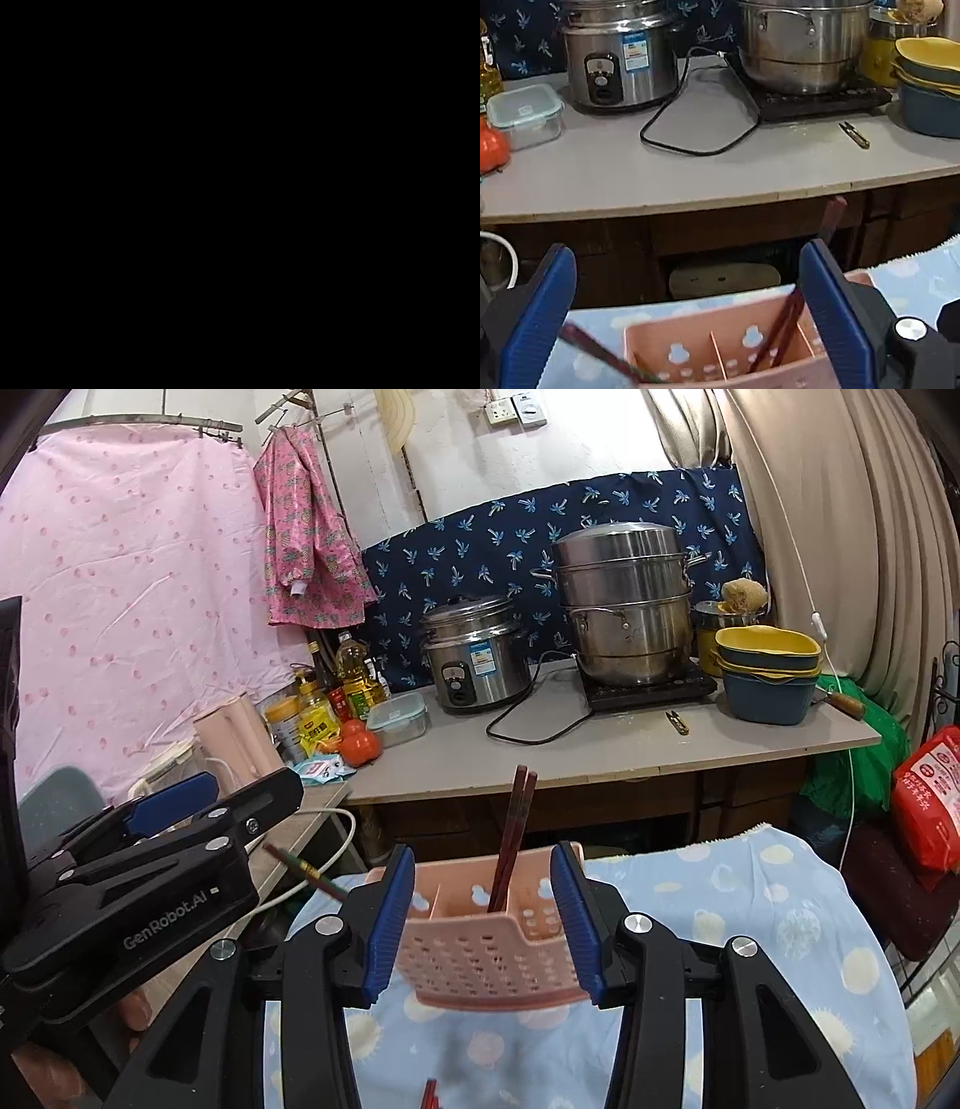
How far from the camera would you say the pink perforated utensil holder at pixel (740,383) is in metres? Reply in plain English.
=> Maybe 0.246 meters.
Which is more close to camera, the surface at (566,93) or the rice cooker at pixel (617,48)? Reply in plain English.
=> The rice cooker at pixel (617,48).
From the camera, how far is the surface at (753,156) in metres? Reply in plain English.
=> Looks like 0.692 meters.
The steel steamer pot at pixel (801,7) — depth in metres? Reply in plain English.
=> About 0.665 meters.
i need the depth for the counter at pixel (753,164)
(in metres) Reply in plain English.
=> Roughly 0.670 meters.
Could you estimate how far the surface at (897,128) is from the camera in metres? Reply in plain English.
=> 0.754 meters.
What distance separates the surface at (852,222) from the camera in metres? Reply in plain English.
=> The depth is 0.838 meters.
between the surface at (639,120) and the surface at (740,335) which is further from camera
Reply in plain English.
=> The farther one is the surface at (639,120).
